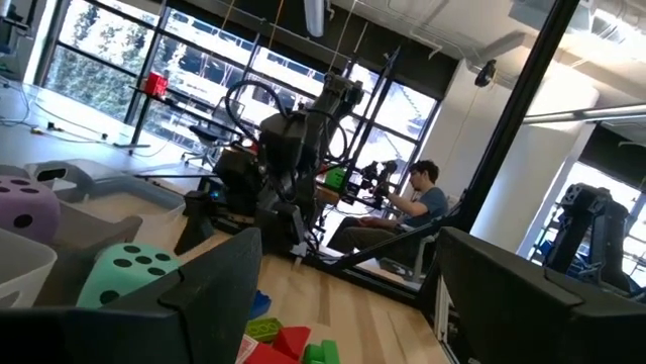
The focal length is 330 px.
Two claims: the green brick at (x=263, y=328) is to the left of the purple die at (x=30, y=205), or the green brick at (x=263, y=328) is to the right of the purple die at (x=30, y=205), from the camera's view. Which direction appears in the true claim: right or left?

right

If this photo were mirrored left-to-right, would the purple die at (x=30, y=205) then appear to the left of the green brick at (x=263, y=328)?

no

